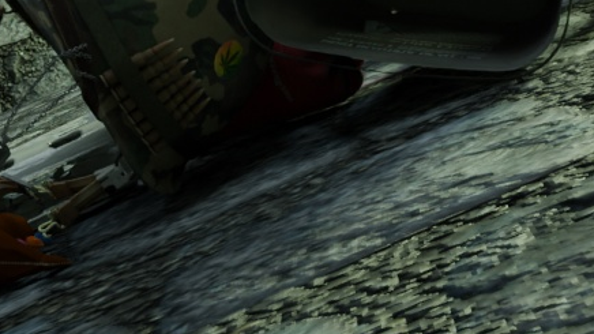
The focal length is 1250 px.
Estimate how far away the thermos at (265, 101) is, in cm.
91.6
